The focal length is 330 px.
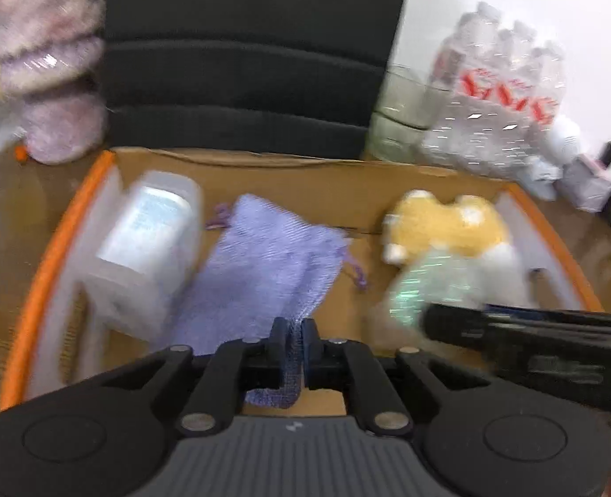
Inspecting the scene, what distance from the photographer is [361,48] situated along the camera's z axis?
230 millimetres

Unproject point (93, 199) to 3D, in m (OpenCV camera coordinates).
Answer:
(-0.119, -0.027, 0.157)

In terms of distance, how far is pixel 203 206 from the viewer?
0.731ft

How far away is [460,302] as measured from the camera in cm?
18.1

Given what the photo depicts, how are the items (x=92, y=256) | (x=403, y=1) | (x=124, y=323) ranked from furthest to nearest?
(x=403, y=1) → (x=124, y=323) → (x=92, y=256)

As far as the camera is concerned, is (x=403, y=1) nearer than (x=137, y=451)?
No

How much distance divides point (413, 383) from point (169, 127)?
28.6cm

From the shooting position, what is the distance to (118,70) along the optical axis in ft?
0.733

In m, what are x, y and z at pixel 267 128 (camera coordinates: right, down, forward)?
(-0.034, -0.108, 0.283)

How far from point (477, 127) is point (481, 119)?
0.56 inches

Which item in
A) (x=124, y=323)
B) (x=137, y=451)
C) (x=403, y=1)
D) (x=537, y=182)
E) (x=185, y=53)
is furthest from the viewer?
(x=537, y=182)

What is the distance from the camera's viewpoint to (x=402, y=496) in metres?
0.039

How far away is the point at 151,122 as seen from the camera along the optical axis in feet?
0.866

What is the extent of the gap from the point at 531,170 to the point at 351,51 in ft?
1.232

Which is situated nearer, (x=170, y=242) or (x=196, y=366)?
(x=196, y=366)

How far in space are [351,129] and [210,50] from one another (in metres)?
0.144

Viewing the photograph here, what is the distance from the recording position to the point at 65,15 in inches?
6.88

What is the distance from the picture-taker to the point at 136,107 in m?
0.252

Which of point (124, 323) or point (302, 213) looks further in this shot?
point (302, 213)

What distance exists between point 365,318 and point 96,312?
0.167m

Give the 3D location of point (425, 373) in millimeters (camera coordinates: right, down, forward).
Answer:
(32, 33, 79)

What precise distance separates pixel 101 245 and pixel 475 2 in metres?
0.451

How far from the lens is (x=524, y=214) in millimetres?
234
